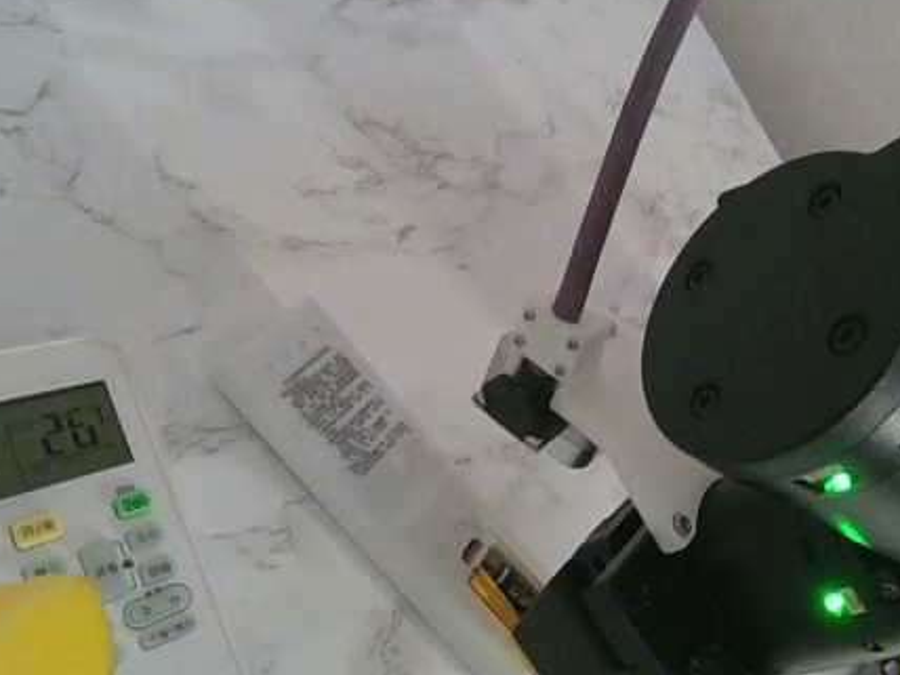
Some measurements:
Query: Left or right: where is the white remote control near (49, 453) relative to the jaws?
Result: left
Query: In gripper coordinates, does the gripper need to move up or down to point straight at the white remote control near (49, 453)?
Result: down
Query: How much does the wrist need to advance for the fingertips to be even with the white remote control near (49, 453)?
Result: 4.6in
